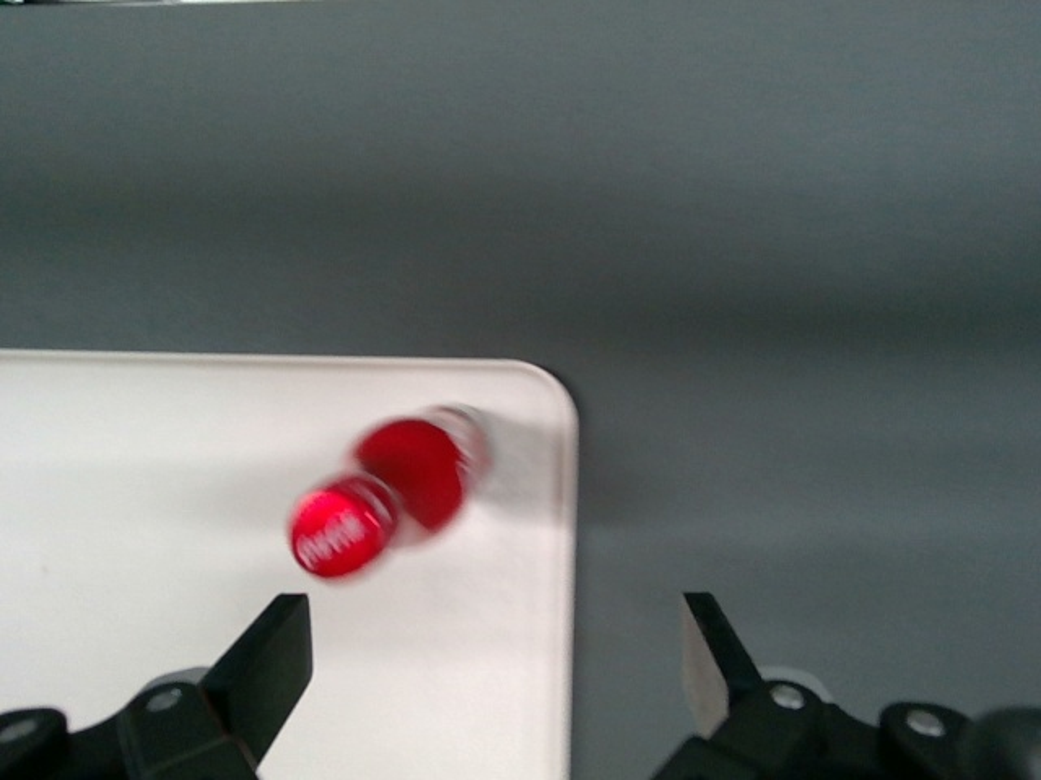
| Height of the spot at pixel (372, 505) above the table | 14.5 cm |
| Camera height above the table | 35.8 cm |
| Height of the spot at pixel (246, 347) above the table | 0.0 cm |
